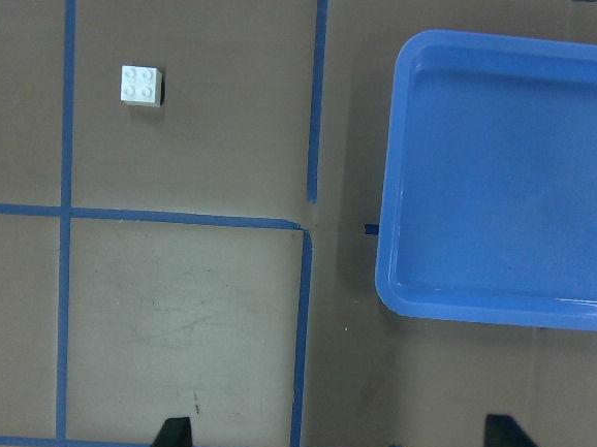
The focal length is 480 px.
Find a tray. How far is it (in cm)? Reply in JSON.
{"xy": [517, 176], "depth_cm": 47.2}
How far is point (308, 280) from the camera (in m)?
0.481
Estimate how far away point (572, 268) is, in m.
0.481
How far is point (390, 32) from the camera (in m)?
0.461
